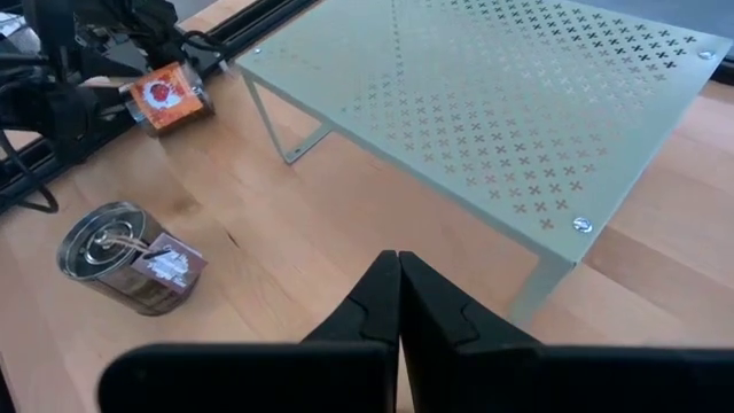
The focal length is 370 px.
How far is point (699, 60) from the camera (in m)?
0.25
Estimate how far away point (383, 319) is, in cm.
6.6
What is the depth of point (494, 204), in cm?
21.4
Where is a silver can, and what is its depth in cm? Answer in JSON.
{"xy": [95, 262], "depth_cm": 29.9}
